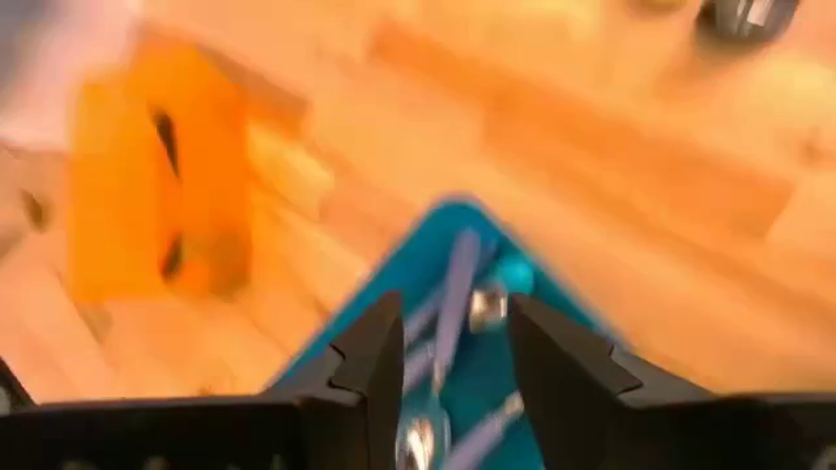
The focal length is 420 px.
Are my fingertips within 8 centimeters of the blue tray @ column 491, row 370? no
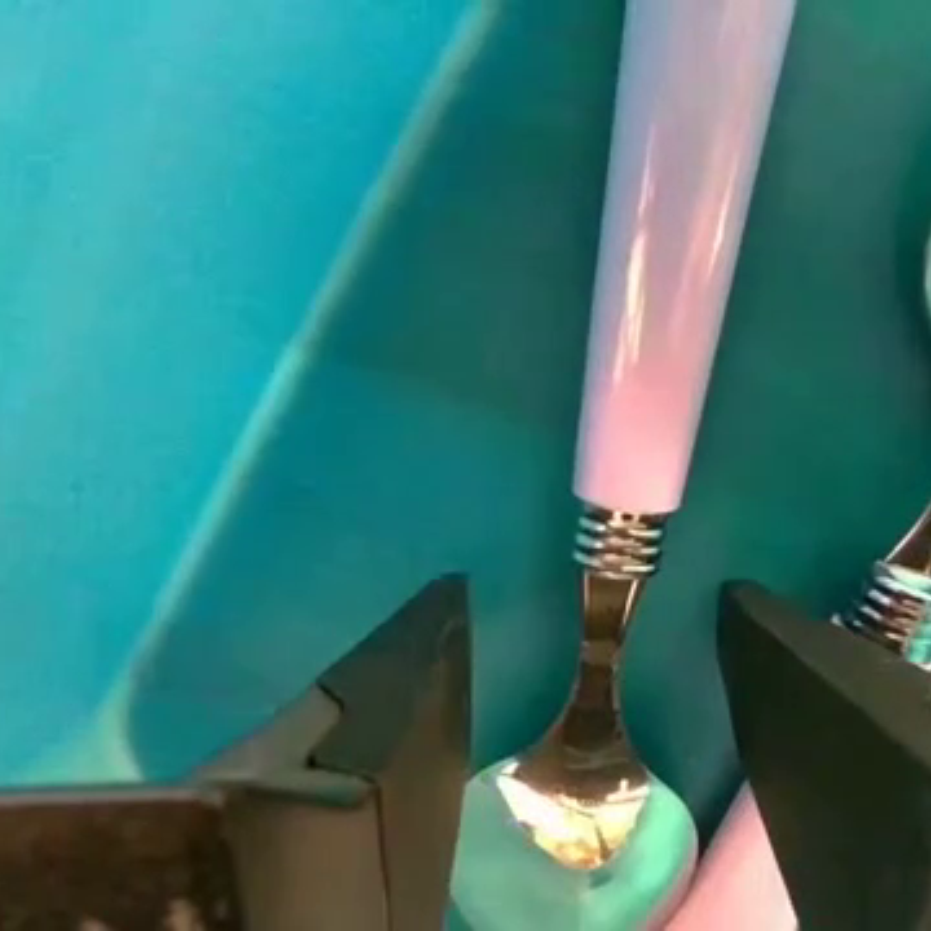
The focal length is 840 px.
Are my fingertips within 8 centimeters of the lilac handle @ column 673, row 259? yes
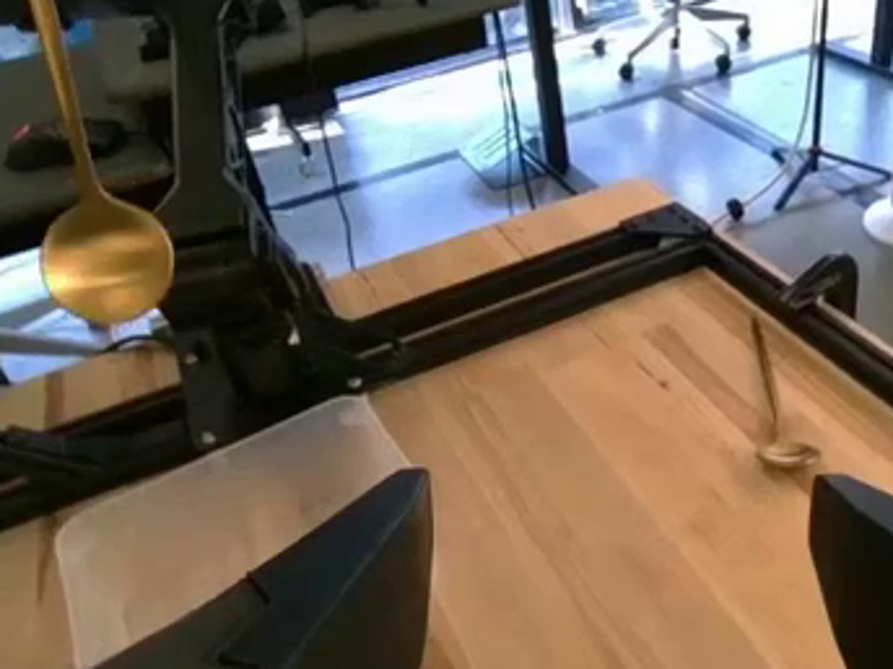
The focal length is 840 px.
Are my fingertips within 10 centimeters of the bowl @ column 107, row 255? no
